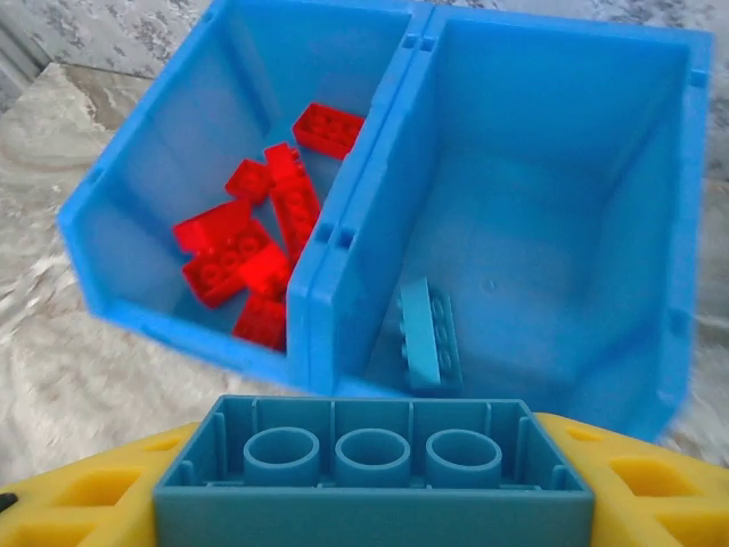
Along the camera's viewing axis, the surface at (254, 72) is 347 millimeters out.
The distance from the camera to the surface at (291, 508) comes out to 66 millimeters.
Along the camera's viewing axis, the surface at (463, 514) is 65 millimeters out.
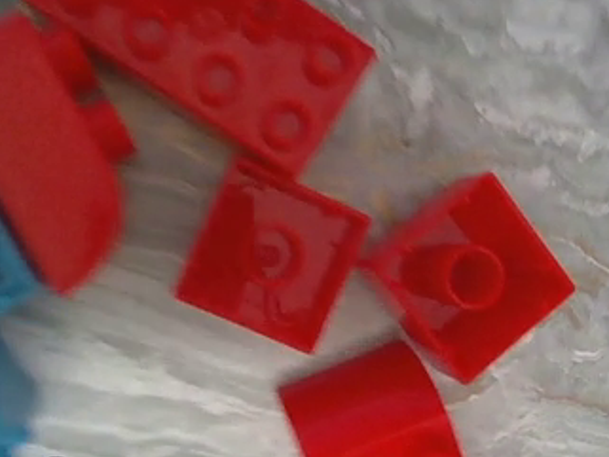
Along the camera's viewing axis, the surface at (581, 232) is 179 millimeters out.
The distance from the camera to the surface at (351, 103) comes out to 171 millimeters.
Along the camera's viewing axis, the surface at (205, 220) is 151 millimeters out.
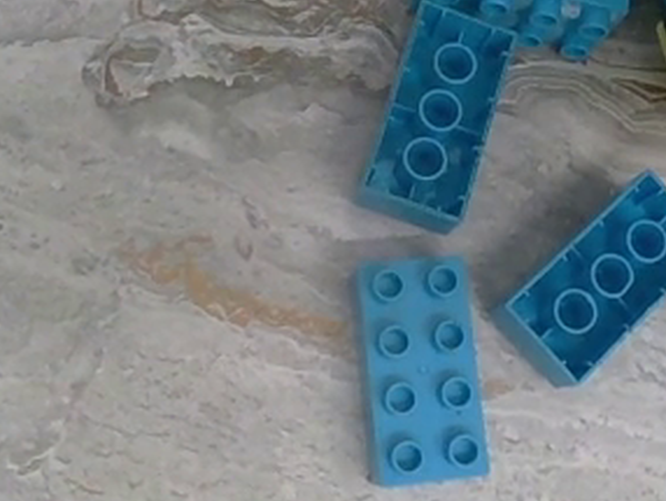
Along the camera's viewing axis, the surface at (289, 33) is 295 millimeters out.
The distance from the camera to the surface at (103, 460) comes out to 264 millimeters.
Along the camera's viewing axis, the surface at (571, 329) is 267 millimeters out.
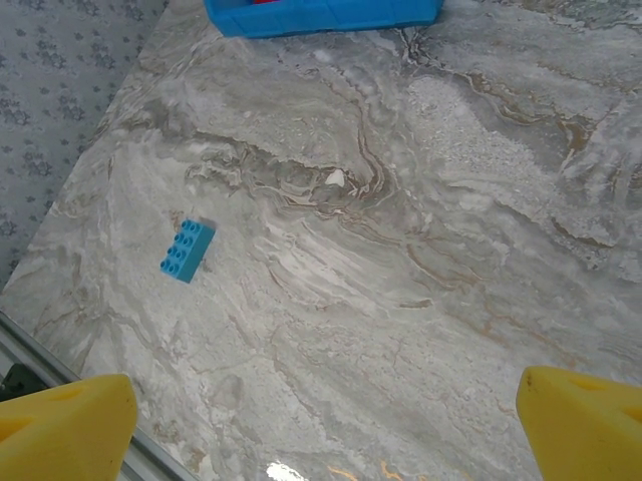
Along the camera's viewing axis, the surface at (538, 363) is 245 millimeters out.
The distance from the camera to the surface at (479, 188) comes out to 307 millimeters.
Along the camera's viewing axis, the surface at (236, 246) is 409 millimeters out.
